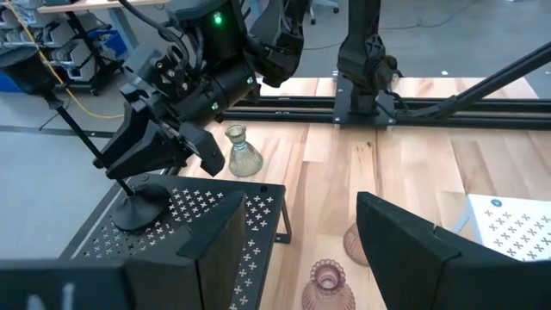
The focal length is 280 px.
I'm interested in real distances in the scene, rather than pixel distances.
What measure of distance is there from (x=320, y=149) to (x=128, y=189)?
36.1cm

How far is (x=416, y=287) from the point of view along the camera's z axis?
0.068 metres

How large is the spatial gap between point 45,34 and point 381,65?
284.9 centimetres

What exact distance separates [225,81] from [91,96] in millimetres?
2944

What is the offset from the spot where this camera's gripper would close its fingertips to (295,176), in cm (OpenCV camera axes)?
(2.4, 1.7, 41.9)

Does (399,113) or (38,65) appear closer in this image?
(38,65)

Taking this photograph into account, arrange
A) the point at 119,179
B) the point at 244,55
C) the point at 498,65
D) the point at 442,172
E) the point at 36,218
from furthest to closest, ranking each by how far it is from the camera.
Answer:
1. the point at 498,65
2. the point at 36,218
3. the point at 442,172
4. the point at 244,55
5. the point at 119,179

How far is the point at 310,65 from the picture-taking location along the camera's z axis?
98.48 inches

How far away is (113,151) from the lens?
1.014ft

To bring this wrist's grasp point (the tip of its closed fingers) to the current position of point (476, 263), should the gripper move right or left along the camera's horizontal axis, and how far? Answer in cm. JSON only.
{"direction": "right", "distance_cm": 3.0}

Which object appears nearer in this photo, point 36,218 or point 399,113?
point 399,113

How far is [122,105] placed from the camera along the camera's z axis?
247.6cm

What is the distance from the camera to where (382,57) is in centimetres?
49.5

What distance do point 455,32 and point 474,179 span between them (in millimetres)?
2757

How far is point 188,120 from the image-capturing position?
297 millimetres

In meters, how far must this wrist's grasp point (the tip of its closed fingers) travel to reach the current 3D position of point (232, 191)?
0.247

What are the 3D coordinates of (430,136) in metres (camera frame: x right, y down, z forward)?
(0.306, -0.043, 0.554)

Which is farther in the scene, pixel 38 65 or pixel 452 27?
pixel 452 27

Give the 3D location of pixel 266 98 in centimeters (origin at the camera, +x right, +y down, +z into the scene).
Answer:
(-2.8, -14.7, 69.5)

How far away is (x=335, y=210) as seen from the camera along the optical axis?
467 mm

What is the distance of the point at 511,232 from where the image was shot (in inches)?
10.42

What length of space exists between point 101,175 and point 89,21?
168.0cm

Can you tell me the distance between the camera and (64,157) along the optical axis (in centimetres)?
208.9

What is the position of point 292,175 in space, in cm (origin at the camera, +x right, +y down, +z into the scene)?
(2.8, 3.3, 53.3)

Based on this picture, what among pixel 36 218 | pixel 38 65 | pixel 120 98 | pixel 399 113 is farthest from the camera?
pixel 120 98

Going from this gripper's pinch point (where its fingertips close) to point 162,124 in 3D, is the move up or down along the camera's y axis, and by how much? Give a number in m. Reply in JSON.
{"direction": "up", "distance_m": 0.054}

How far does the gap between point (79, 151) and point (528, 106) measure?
254.7 cm
